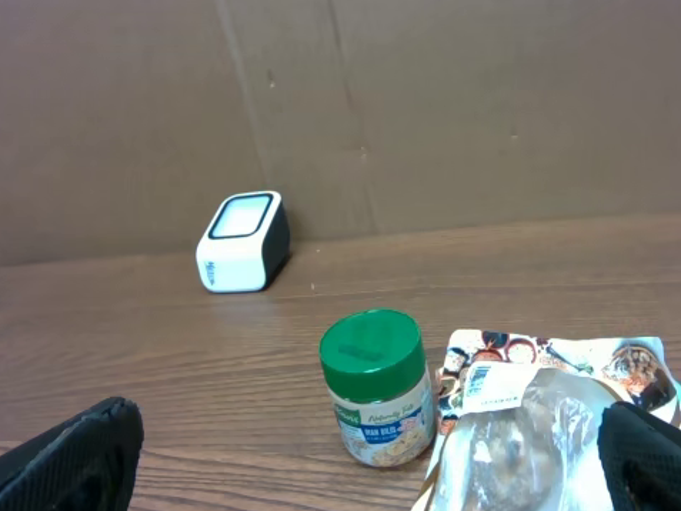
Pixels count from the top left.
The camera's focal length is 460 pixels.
[INFO] distant one of pixel (186, 317), pixel (113, 160): pixel (113, 160)
[INFO] pixel (40, 446) depth: 7.2 cm
[INFO] farthest of pixel (37, 219) and pixel (300, 357): pixel (37, 219)
[INFO] measured depth of pixel (353, 196): 64.3 cm
[INFO] pixel (37, 219) ↔ pixel (507, 37) distance: 81.1 cm
